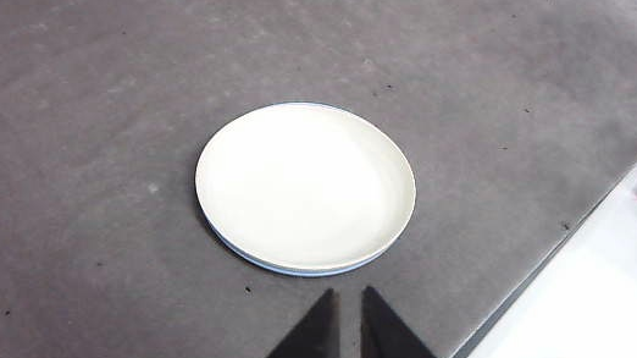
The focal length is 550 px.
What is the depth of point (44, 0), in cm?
65.1
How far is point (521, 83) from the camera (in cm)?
68.7
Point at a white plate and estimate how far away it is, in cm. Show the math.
Location: (305, 185)
Edges: (195, 189), (415, 189)
Span in the image = 415 - 195 = 220 px
Actual span ≈ 20.7 cm
Distance = focal length * actual span / span in the image = 550 * 20.7 / 220 = 51.8 cm
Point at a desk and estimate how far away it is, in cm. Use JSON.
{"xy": [98, 61], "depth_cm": 60.4}
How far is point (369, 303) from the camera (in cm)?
11.4
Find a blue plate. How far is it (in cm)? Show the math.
Location: (270, 265)
Edges: (195, 189), (415, 189)
Span in the image = 415 - 195 = 220 px
Actual span ≈ 20.7 cm
Distance = focal length * actual span / span in the image = 550 * 20.7 / 220 = 51.8 cm
